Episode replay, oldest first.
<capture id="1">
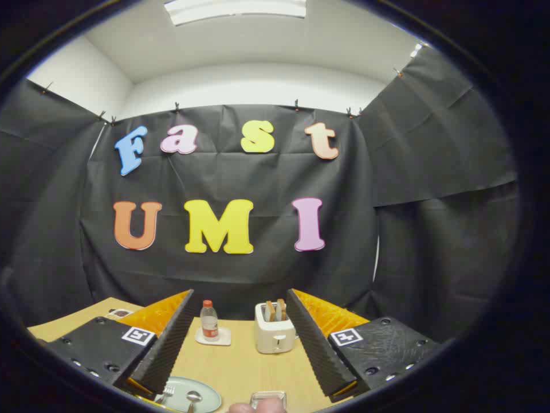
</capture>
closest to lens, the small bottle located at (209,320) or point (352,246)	The small bottle located at (209,320).
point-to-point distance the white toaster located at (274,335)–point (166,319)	49.4cm.
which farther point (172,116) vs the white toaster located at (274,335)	Point (172,116).
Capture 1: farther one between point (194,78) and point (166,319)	Point (194,78).
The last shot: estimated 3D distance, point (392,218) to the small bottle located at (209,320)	95.2cm.
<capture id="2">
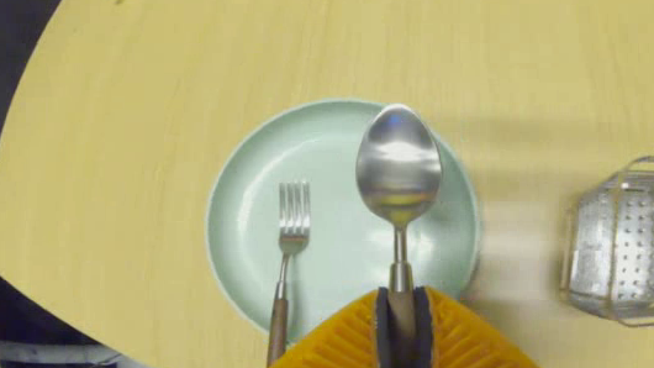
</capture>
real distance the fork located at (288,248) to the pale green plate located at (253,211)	4.4cm.
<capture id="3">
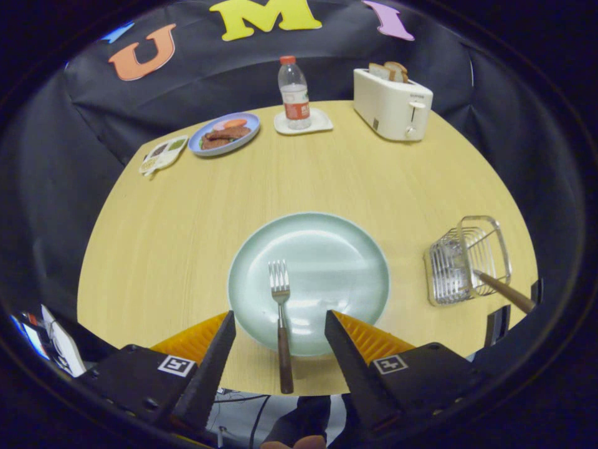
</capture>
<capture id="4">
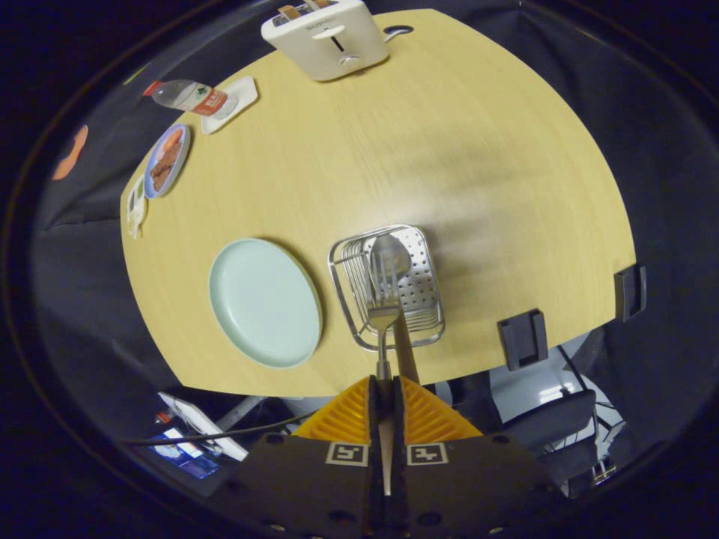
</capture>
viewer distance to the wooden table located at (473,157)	22.5cm.
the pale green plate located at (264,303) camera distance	32.2cm.
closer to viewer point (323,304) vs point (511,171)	Point (511,171).
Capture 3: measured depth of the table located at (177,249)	28.1cm.
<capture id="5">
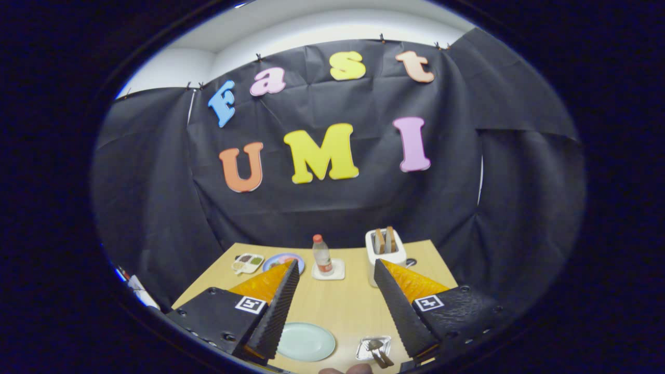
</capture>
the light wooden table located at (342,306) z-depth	41.5cm.
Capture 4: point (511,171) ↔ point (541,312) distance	19.5cm.
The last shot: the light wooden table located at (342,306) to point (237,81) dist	148.2cm.
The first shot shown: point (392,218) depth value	80.6cm.
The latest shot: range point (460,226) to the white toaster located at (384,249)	60.6cm.
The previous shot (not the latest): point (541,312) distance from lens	21.6cm.
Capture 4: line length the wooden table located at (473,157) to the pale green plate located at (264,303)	34.6cm.
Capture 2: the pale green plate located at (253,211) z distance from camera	30.5cm.
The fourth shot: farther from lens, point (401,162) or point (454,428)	Point (401,162).
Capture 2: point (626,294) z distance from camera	20.9cm.
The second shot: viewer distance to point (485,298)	24.4cm.
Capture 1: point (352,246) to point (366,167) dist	51.3cm.
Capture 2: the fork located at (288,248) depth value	28.6cm.
